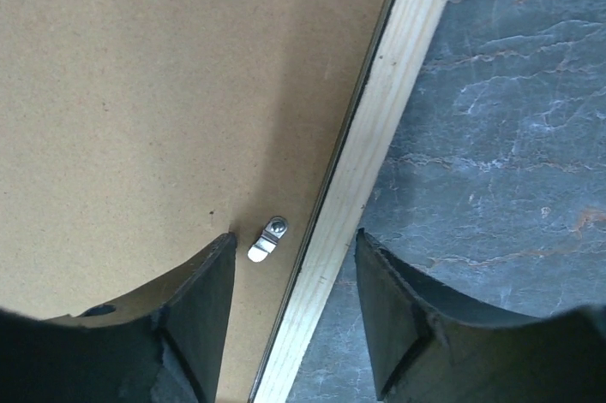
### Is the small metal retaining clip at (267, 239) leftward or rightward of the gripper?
Left.

